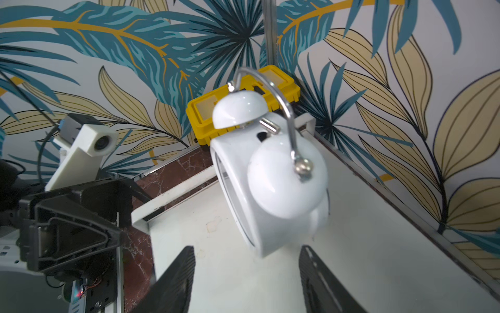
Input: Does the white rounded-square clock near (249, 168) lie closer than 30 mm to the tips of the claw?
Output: no
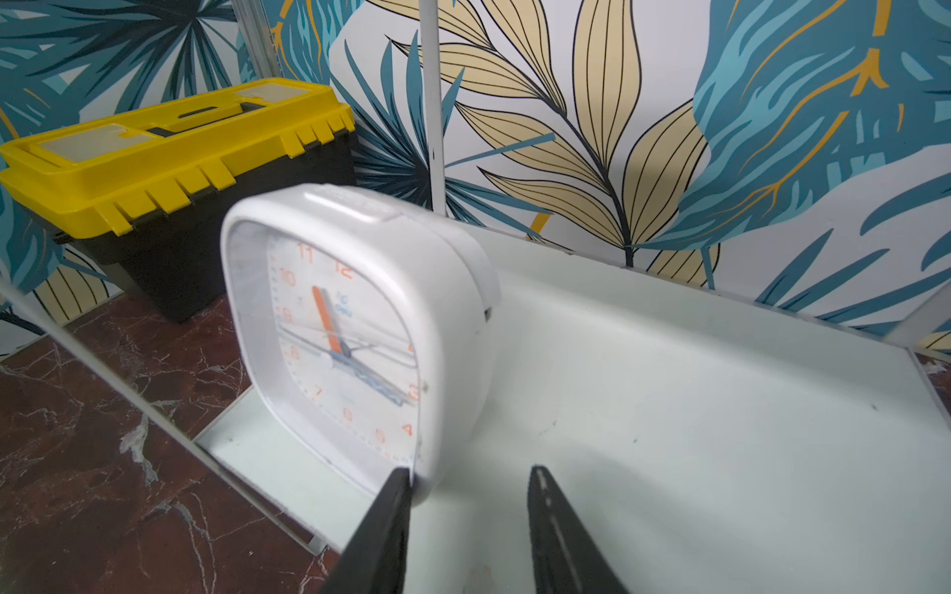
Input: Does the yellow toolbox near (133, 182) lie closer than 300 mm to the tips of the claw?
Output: no
